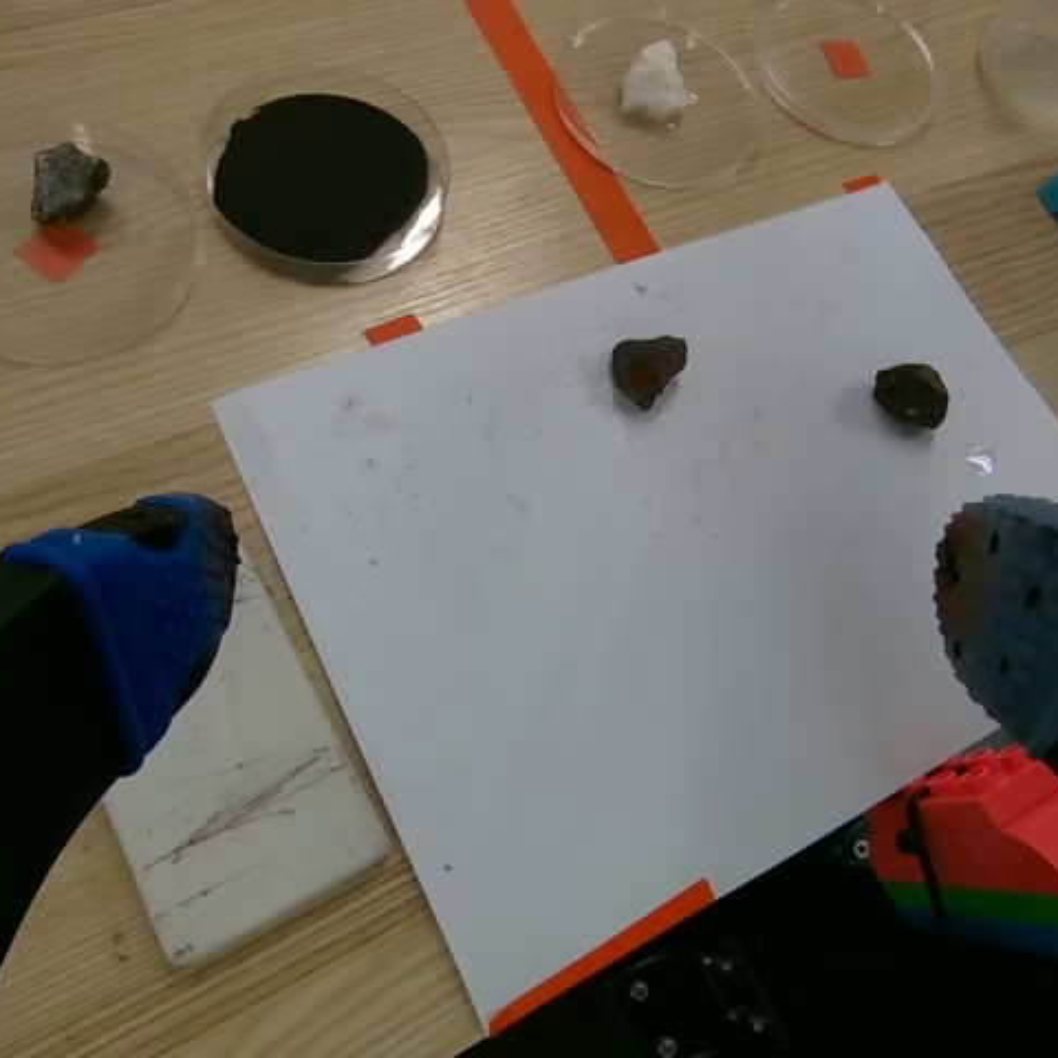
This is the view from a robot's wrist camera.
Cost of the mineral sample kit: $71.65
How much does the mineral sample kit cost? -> It costs $71.65.
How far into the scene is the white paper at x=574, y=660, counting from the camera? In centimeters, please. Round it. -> 27 centimetres
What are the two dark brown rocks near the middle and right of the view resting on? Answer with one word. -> Paper
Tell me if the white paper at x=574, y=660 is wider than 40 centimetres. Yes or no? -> no
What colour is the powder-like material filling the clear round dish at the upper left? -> It is black.
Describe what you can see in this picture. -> Two gripper fingers with blue tips reach over a wooden table where two dark rocks sit on a taped-down white sheet, with a scratched white tile to the left and clear round dishes along the top, some holding samples.
